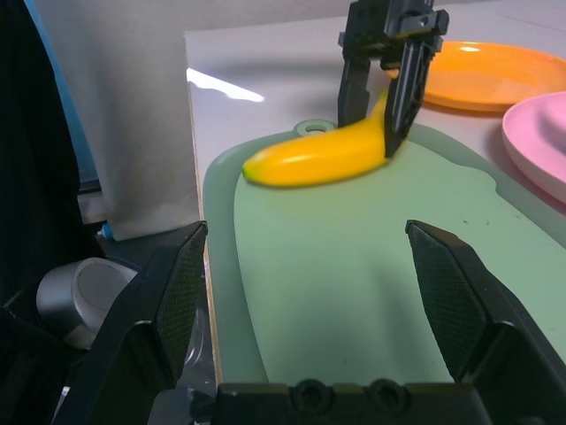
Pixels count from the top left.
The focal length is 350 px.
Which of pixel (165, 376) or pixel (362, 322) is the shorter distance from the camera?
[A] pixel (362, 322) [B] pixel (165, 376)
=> [B] pixel (165, 376)
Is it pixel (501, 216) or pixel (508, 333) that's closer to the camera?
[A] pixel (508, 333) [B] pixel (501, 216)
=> [A] pixel (508, 333)
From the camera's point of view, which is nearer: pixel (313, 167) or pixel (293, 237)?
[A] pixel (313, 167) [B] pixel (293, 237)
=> [B] pixel (293, 237)
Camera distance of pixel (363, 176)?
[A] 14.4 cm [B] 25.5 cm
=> [B] 25.5 cm
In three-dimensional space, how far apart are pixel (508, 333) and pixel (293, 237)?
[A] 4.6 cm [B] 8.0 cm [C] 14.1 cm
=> [C] 14.1 cm
